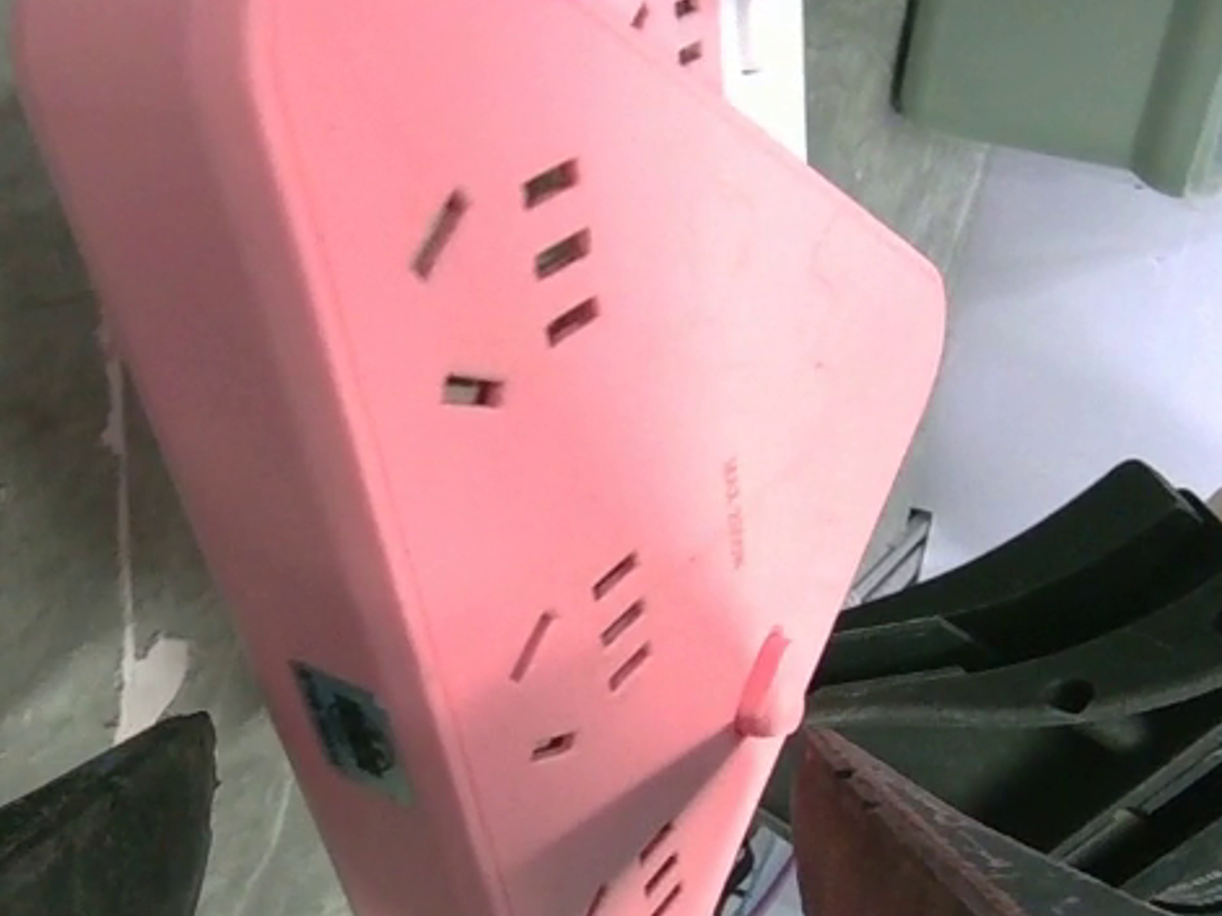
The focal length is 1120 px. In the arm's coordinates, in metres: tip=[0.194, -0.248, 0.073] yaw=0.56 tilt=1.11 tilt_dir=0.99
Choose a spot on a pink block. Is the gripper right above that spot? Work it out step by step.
Pink block: pixel (489, 426)
Where the gripper would land: (501, 743)
Gap right in the picture ~ -0.029 m
Gap up in the picture ~ 0.056 m
Picture right, in the arm's axes = (cos(yaw), sin(yaw)) = (cos(0.56), sin(0.56)) = (0.847, 0.531)
Picture up, in the arm's axes = (-sin(yaw), cos(yaw)) = (-0.531, 0.847)
Move = gap right * picture right + gap up * picture up = -0.029 * (0.847, 0.531) + 0.056 * (-0.531, 0.847) = (-0.054, 0.032) m
New position = tip + move = (0.194, -0.248) + (-0.054, 0.032) = (0.140, -0.216) m
Distance to move = sqrt((-0.054)**2 + 0.032**2) = 0.063 m
Lined up (within 0.02 m)? 0.063 >= 0.02, so no
